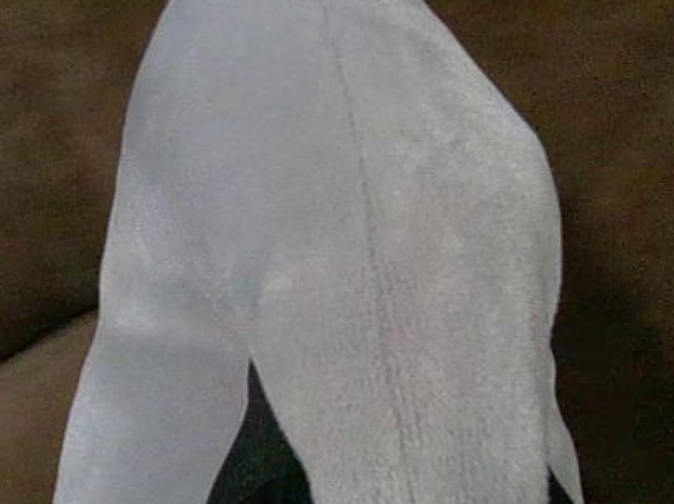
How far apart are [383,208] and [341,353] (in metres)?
0.015

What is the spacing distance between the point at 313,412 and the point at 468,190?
0.025 metres

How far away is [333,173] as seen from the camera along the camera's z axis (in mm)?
67

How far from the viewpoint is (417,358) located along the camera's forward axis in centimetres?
6.0

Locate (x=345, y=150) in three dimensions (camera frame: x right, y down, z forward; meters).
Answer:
(0.001, -0.010, 0.069)

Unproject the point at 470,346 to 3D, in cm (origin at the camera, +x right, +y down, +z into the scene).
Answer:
(1.2, 0.9, 6.1)

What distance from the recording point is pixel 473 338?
61mm

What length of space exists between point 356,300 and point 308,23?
0.042 m

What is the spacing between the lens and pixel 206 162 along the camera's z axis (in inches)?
3.38

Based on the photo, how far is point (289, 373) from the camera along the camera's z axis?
6.3 cm

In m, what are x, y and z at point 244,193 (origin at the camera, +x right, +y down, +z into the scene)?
(-0.010, -0.006, 0.074)

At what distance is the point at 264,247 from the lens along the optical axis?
0.227ft

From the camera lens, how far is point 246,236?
0.234 ft

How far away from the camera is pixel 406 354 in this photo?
60 mm

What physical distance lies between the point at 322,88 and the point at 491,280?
0.093ft

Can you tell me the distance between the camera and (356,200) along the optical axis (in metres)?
0.065

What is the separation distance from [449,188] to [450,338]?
0.047ft
